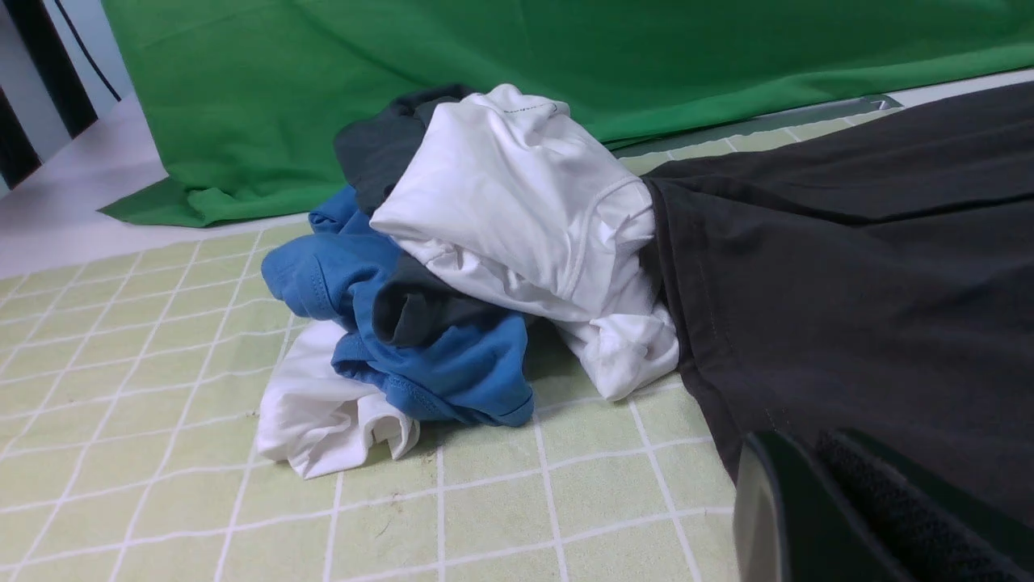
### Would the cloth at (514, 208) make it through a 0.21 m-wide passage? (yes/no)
yes

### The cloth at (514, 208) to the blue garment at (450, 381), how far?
0.094 m

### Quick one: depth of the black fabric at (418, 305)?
0.333 m

